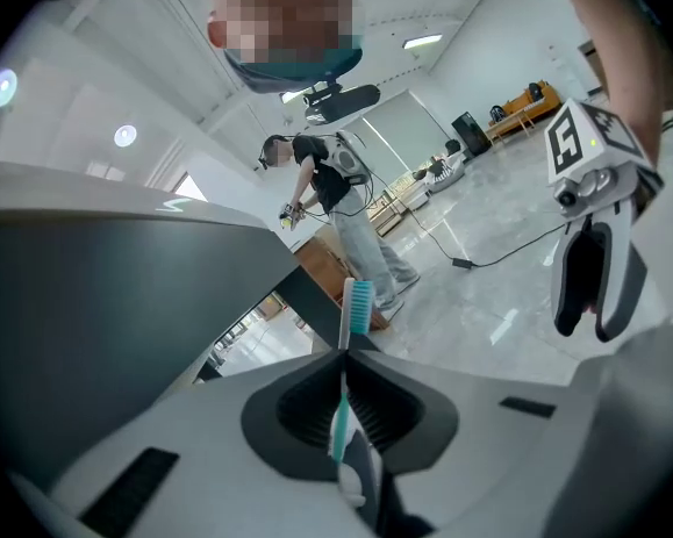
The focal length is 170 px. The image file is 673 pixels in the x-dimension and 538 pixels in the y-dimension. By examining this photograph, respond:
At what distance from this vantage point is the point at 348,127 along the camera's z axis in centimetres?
332.1

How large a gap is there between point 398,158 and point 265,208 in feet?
10.49

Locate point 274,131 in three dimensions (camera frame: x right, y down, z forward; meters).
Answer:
(-1.146, -2.517, 2.624)

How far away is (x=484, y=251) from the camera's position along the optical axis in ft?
3.22

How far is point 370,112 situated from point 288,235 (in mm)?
3499

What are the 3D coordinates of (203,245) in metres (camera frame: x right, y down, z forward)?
(-0.096, -0.016, 0.109)

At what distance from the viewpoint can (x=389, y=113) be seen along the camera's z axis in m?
3.23

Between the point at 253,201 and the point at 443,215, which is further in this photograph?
the point at 253,201

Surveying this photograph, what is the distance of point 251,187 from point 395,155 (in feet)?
10.91

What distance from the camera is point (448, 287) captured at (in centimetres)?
98.6

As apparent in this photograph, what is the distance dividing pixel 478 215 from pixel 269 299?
3.41m

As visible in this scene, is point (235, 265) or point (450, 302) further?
point (450, 302)

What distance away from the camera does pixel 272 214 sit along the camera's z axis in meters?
3.47

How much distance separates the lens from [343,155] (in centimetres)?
98.4

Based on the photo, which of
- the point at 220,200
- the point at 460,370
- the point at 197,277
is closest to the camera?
the point at 197,277

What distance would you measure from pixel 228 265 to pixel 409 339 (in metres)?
0.97

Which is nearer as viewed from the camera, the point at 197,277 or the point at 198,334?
the point at 198,334

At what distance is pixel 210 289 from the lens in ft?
0.30

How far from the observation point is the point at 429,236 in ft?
6.08

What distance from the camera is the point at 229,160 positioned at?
7.269 ft

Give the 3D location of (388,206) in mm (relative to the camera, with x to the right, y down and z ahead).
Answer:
(1153, -1385, 3638)

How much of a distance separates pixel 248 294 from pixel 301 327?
43.23 inches

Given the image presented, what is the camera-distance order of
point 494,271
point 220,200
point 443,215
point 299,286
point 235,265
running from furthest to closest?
point 220,200, point 443,215, point 494,271, point 299,286, point 235,265
